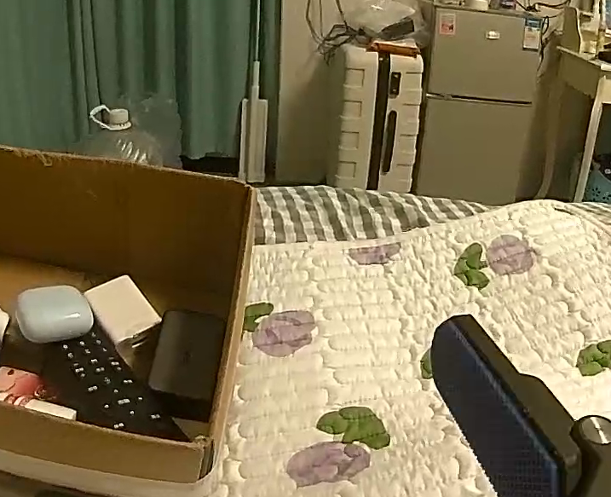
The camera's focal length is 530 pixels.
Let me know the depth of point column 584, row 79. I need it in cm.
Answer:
164.7 cm.
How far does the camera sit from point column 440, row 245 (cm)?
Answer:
44.1 cm.
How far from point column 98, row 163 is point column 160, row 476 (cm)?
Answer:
20.9 cm.
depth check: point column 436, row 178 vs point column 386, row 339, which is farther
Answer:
Point column 436, row 178.
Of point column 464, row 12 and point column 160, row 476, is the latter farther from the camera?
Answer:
No.
